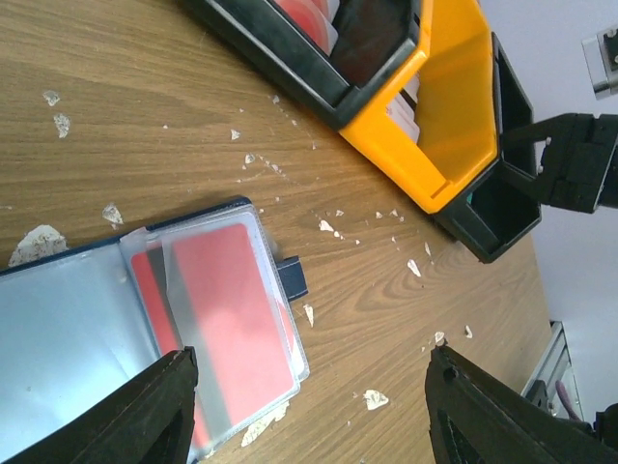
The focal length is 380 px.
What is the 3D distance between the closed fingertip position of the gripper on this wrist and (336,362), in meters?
0.15

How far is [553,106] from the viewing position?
62.4 centimetres

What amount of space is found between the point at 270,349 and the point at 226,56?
0.530 feet

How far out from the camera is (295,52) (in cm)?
20.1

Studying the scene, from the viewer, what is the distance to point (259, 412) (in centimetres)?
17.4

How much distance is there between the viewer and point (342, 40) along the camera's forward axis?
263mm

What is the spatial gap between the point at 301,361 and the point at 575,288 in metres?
0.65

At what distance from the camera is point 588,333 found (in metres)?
0.66

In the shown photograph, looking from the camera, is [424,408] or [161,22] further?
[424,408]

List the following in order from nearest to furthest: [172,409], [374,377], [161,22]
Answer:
1. [172,409]
2. [161,22]
3. [374,377]

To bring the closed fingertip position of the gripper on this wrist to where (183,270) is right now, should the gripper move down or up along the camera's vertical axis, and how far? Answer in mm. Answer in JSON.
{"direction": "up", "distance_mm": 20}

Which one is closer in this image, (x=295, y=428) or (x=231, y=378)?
(x=231, y=378)

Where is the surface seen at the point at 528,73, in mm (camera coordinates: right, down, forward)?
(378, -277, 641)

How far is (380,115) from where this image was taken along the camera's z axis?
235mm

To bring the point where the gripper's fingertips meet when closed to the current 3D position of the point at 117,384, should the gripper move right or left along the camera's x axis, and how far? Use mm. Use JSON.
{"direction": "left", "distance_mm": 70}

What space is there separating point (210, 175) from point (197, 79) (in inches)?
2.02

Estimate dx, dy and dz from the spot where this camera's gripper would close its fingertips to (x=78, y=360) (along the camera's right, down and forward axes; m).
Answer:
(-0.079, 0.008, 0.033)

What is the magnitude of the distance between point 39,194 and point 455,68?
35.9 cm

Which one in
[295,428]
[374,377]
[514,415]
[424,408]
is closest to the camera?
[514,415]

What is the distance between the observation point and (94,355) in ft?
0.43

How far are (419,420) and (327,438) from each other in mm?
110

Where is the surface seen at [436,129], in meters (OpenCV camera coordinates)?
(0.117, -0.096, 0.340)

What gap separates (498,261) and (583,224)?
25.0cm

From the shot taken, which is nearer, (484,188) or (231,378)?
(231,378)

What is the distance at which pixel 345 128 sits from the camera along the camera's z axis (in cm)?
23.7

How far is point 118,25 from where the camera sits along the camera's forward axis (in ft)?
0.56

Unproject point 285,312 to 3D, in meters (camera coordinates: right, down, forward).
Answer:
(-0.011, 0.038, 0.191)
